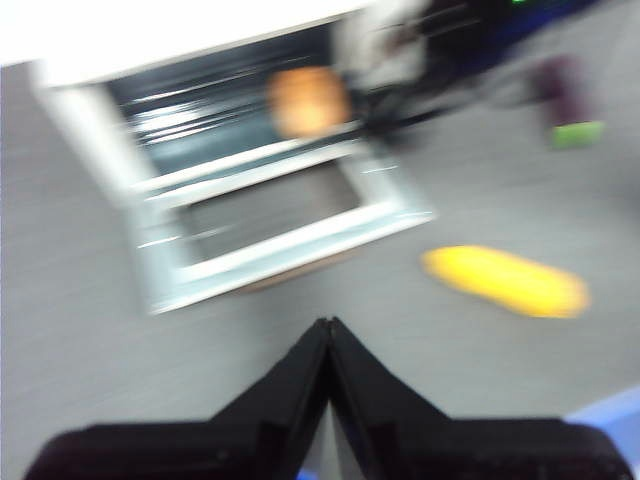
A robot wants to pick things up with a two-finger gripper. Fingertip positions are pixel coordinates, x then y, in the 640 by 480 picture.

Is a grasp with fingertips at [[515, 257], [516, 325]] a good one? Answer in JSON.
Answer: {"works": true}

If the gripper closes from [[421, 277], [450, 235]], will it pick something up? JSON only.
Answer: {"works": false, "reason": "slips"}

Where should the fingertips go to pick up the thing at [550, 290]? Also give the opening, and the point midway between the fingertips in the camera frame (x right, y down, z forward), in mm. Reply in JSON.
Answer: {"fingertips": [[496, 317], [520, 259]], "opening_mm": 76, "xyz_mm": [188, 48, 472]}

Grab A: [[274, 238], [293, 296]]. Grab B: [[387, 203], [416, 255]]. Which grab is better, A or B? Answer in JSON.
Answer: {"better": "A", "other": "off_balance"}

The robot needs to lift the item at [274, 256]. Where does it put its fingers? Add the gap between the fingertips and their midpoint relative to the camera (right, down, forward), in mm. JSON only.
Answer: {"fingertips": [[292, 229], [303, 296]], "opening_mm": 86, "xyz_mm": [-33, 23, 498]}

